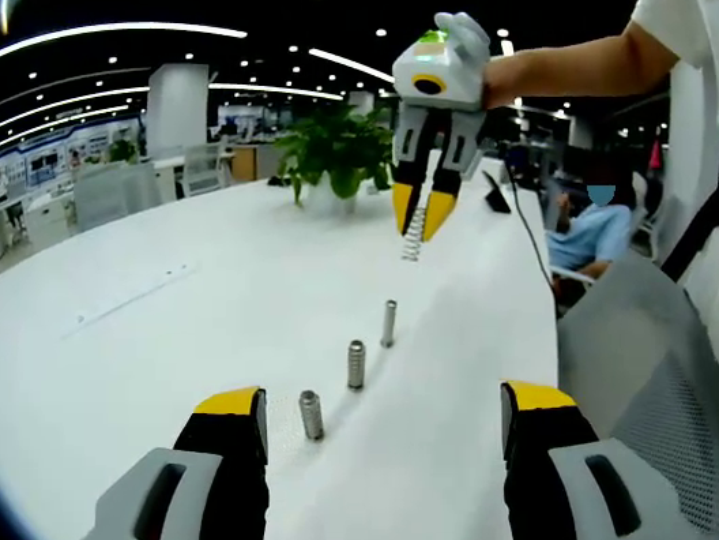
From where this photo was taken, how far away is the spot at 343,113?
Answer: around 0.669m
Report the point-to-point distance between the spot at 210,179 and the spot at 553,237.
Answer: around 3.031m
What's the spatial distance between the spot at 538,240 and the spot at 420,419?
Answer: around 0.665m
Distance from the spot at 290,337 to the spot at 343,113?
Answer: around 0.587m
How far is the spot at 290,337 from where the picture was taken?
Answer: around 0.339m
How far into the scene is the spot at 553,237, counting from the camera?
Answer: around 1.063m
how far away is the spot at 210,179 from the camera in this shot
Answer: around 2.662m
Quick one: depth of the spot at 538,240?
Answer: around 0.688m
